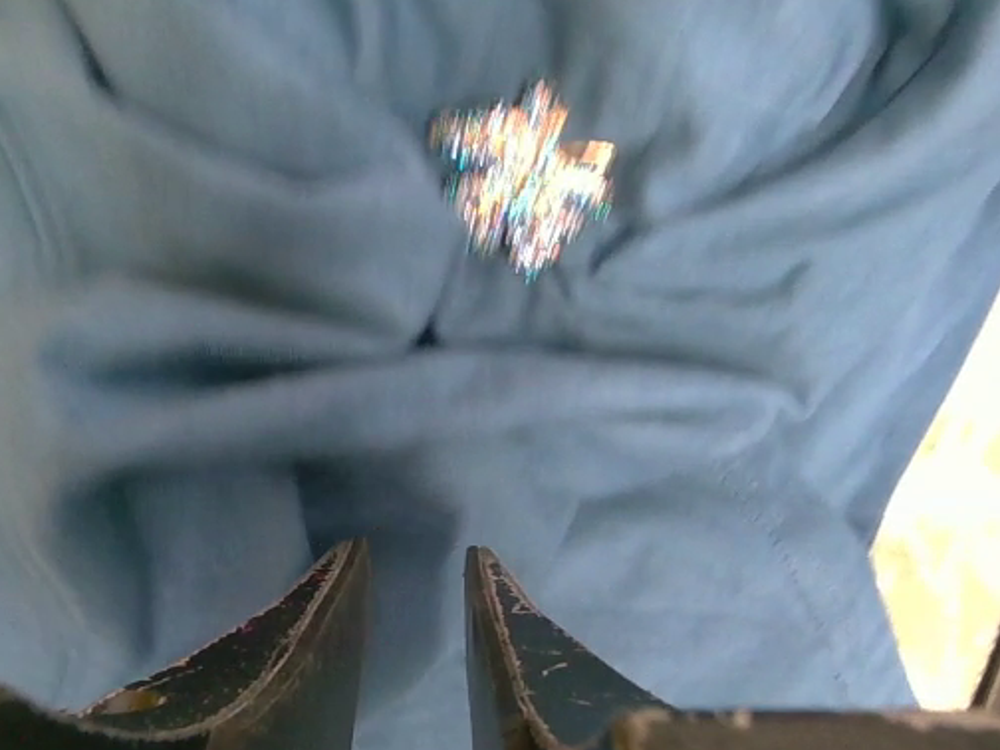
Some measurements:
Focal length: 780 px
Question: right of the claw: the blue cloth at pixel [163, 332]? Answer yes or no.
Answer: no

